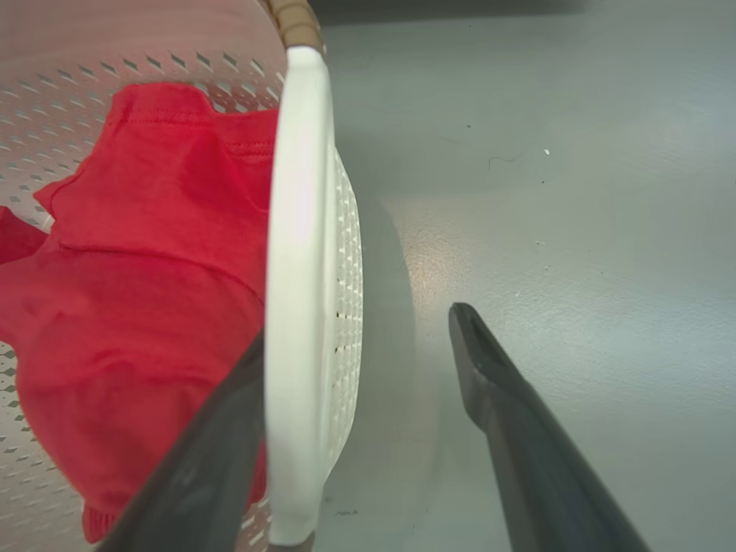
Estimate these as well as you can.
Q: Does the camera see the surface at (623, 167) from a shorter distance than the surface at (103, 54)? Yes or no?
A: No
Q: Let me know the depth of the surface at (182, 82). Use m.
A: Approximately 0.173 m
Q: Work out how far the surface at (714, 406) is from the camera's viewpoint. Use m.
A: Approximately 0.178 m
Q: Let me know the depth of the surface at (365, 137). Use m.
A: Approximately 0.257 m
Q: Determine whether the surface at (366, 452) is located at a distance greater than 0.14 m from the camera. Yes or no?
A: Yes
Q: how far away is the surface at (44, 153) from the camera in this shot
Use m.
A: Approximately 0.232 m
